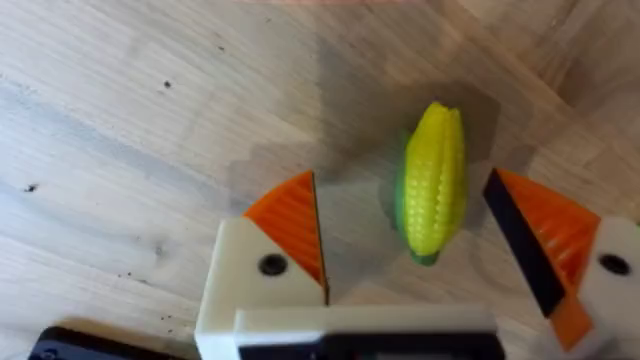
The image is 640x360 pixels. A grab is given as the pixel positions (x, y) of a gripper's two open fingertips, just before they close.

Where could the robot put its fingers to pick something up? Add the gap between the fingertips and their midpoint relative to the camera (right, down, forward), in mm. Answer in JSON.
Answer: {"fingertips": [[372, 196], [471, 173]], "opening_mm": 59, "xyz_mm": [60, 1, 211]}

